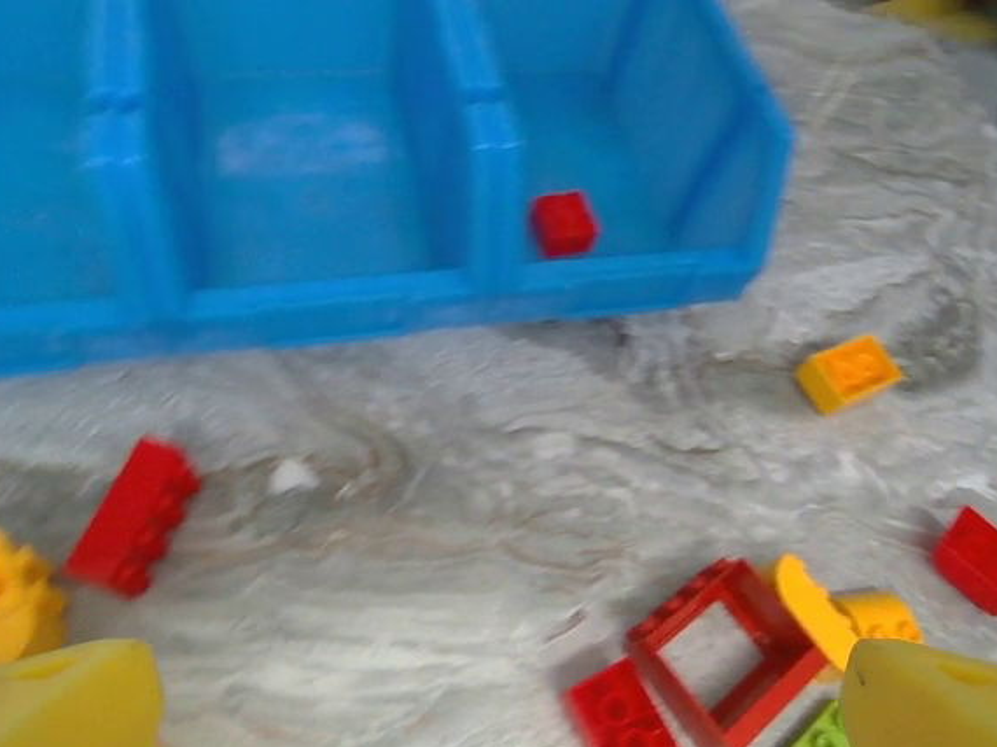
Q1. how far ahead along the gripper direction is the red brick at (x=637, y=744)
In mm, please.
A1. roughly 130mm

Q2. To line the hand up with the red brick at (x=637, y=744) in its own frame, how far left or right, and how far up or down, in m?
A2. right 0.059m, down 0.172m

